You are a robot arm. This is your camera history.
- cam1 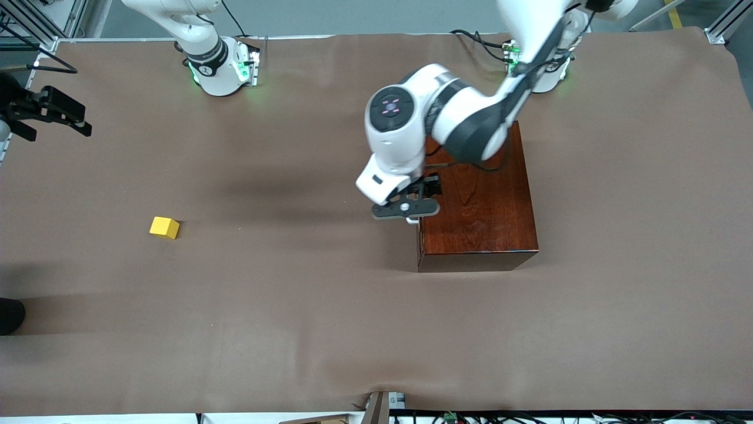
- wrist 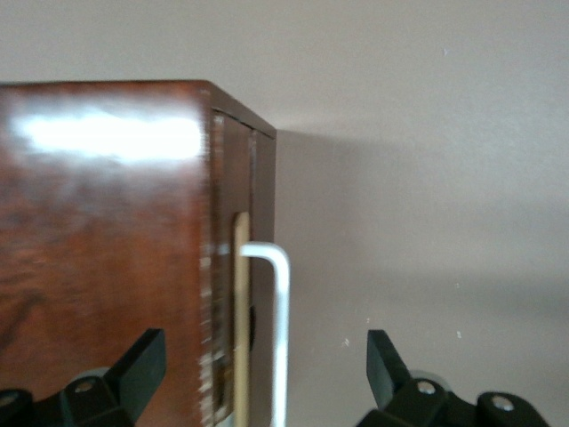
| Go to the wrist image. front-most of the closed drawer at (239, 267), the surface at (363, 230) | the closed drawer at (239, 267) |
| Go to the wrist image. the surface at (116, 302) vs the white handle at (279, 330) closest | the surface at (116, 302) |
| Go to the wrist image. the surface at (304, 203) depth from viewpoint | 371 mm |
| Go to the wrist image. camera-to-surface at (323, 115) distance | 356 mm |
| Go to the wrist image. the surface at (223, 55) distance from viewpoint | 363 mm |
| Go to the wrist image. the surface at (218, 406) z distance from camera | 194 mm |
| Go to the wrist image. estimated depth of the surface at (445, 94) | 337 mm |
